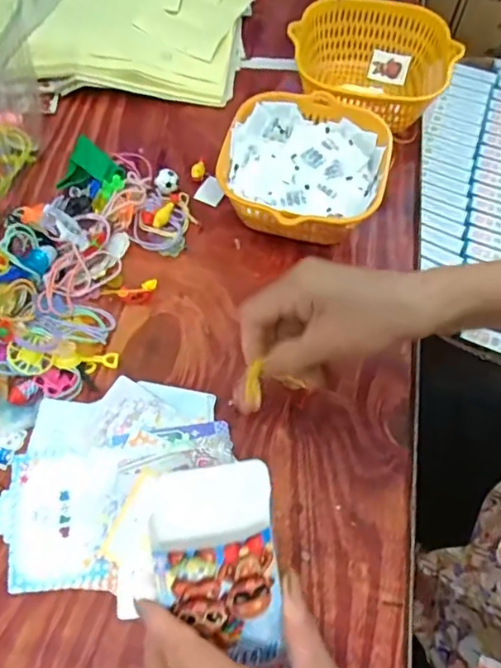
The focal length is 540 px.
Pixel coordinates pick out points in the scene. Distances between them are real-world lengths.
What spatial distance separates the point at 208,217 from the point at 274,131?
0.327ft

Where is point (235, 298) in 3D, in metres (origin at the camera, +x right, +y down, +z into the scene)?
(-0.013, -0.029, 0.448)

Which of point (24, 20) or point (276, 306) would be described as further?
point (24, 20)

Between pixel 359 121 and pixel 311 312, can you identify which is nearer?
pixel 311 312

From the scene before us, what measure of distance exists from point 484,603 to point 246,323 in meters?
0.255

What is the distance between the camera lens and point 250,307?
1.139ft

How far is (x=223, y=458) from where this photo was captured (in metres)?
0.375

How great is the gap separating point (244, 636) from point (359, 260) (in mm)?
313

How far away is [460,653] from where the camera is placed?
379 mm

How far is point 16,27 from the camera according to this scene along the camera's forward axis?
43.9 cm

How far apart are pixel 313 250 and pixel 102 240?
182 mm

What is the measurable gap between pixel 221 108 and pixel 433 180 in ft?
0.899

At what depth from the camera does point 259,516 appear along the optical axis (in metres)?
0.301

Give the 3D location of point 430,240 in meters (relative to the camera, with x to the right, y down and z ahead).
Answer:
(0.205, -0.107, 0.613)

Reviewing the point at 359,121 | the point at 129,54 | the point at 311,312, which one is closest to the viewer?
the point at 311,312

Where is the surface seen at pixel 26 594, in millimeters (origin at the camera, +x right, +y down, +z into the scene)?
(-143, 166, 341)

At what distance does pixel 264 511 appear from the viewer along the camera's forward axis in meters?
0.300

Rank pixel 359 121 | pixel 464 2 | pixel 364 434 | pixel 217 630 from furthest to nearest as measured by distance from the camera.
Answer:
pixel 464 2 > pixel 359 121 > pixel 364 434 > pixel 217 630

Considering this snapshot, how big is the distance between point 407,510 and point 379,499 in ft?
0.067

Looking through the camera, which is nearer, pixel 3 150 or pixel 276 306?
pixel 276 306

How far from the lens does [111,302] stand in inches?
17.37

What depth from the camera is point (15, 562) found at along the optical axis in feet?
1.139

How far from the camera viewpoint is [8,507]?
36.1 cm
